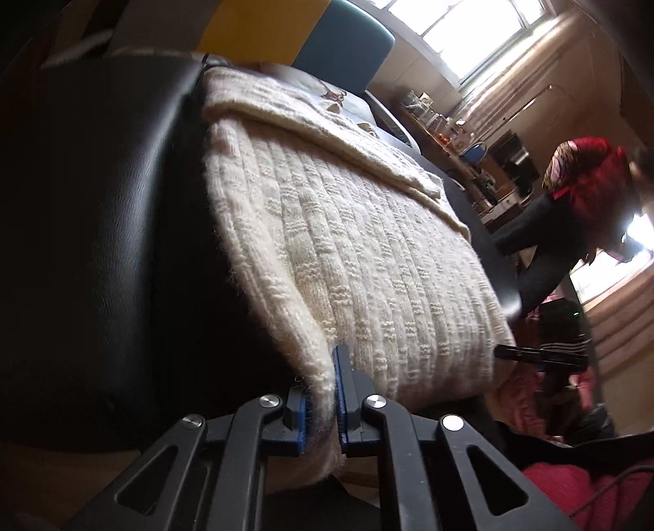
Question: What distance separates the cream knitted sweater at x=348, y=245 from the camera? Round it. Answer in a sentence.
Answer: Along the camera's viewing axis, the cream knitted sweater at x=348, y=245 is 21 cm out.

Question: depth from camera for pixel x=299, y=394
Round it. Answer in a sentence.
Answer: Pixel x=299, y=394 lies at roughly 9 cm from the camera.

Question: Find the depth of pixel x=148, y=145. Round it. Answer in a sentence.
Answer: The range from the camera to pixel x=148, y=145 is 16 cm.

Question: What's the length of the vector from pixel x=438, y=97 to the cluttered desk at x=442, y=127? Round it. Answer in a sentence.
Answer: The real-world distance between pixel x=438, y=97 and the cluttered desk at x=442, y=127 is approximately 37 cm.

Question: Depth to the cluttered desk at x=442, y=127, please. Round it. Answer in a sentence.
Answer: Along the camera's viewing axis, the cluttered desk at x=442, y=127 is 115 cm out.

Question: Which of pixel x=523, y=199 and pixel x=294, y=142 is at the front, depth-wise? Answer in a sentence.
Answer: Between pixel x=523, y=199 and pixel x=294, y=142, the lens is nearest to pixel x=294, y=142.

